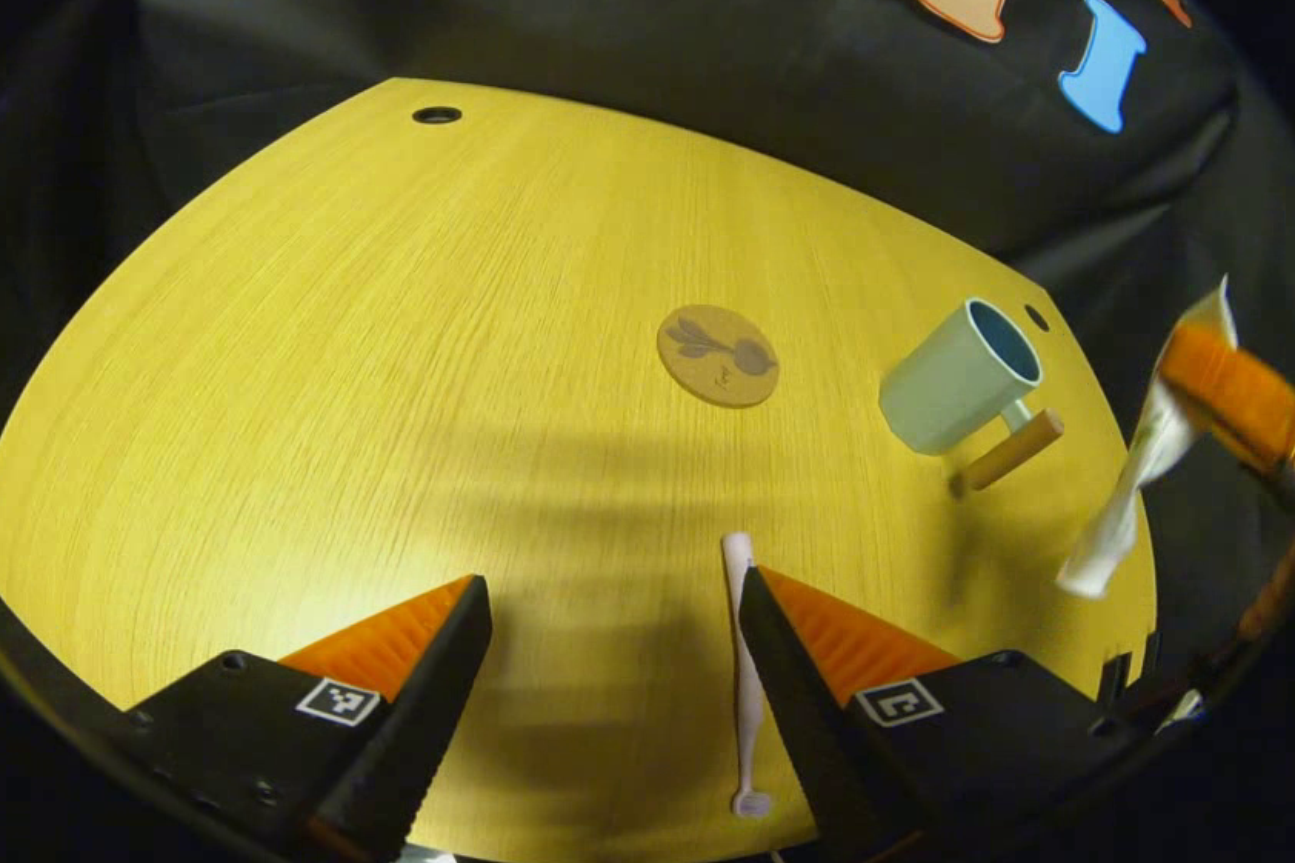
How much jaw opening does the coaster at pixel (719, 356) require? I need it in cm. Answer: Somewhere near 7.6 cm.
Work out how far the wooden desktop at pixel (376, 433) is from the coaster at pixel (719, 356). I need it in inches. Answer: They're about 7.1 in apart.
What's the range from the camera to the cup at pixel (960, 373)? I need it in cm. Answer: About 23.8 cm.
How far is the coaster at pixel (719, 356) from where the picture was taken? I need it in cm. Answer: Approximately 26.8 cm.
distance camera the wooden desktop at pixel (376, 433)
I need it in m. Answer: It's roughly 0.185 m from the lens.
